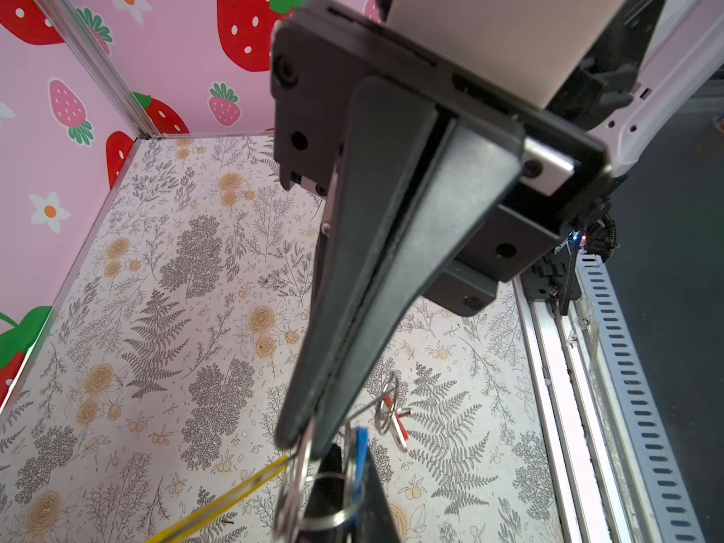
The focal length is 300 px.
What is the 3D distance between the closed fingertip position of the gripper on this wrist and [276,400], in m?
0.332

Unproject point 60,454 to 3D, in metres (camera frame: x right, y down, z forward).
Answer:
(-0.390, 0.222, 0.364)

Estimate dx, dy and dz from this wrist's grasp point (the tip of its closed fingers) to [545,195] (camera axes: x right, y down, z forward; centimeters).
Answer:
(6.0, -7.6, 0.3)

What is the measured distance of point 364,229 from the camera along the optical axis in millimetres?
68

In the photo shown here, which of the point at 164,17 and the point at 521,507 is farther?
the point at 164,17

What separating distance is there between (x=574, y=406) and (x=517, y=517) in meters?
0.141

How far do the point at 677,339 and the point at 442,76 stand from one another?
52.5 centimetres

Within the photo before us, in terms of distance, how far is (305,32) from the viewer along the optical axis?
7.5 cm

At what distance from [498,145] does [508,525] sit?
397 mm

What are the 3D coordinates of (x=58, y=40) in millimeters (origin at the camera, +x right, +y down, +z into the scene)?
(-522, -371, 515)

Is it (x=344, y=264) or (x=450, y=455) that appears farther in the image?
(x=450, y=455)

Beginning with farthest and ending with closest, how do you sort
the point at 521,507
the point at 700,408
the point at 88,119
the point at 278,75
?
the point at 88,119 > the point at 700,408 > the point at 521,507 > the point at 278,75

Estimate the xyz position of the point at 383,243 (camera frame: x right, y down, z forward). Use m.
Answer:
(0.005, -0.006, 0.069)

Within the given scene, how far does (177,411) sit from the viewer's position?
1.265ft

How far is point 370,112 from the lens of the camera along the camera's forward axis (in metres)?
0.072

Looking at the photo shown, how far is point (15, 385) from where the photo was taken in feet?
1.383

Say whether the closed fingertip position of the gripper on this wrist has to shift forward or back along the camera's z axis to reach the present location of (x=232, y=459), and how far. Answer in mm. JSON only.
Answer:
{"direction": "forward", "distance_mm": 266}

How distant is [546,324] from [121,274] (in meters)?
0.659

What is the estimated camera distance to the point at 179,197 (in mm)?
562

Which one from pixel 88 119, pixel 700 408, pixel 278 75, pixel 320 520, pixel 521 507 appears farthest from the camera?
pixel 88 119

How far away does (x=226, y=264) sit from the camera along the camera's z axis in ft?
1.601

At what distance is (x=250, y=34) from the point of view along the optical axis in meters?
0.541

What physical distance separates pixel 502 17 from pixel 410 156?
0.035 metres

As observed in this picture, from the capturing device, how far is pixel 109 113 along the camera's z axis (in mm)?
608

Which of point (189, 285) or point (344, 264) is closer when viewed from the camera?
point (344, 264)

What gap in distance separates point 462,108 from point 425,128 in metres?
0.010

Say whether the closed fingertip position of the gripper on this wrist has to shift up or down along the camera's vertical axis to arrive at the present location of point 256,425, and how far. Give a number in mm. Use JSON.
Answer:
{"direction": "down", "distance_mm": 129}
